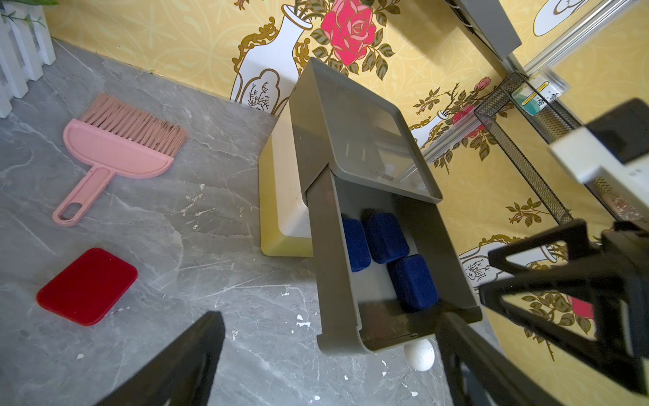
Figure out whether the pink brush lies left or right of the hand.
Left.
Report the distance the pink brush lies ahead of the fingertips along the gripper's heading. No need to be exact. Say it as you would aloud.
Two hundred sixty-five millimetres.
